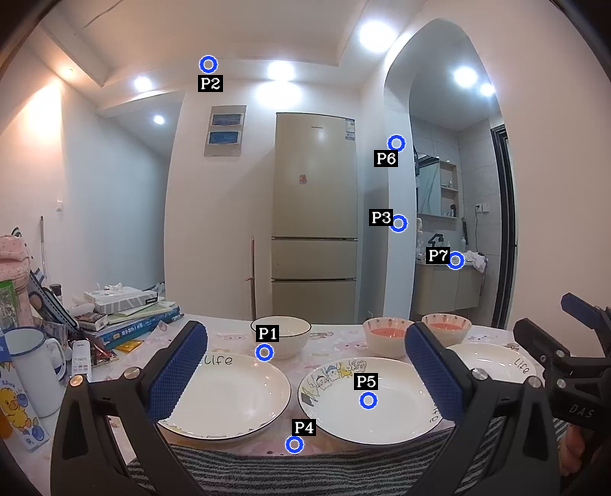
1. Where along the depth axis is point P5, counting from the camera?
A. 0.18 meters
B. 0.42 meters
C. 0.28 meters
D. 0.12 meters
C.
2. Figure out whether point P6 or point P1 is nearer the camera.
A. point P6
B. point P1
B.
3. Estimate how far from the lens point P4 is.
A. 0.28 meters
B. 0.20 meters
B.
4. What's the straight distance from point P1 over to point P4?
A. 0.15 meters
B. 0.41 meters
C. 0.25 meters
C.
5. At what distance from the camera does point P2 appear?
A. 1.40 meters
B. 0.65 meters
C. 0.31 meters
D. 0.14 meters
A.
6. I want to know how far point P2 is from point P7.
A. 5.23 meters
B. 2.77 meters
B.
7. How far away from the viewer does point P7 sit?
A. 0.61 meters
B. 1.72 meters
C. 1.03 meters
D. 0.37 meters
B.
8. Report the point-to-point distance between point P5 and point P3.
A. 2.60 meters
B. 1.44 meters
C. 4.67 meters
B.
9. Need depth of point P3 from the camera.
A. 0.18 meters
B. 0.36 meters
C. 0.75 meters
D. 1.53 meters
D.
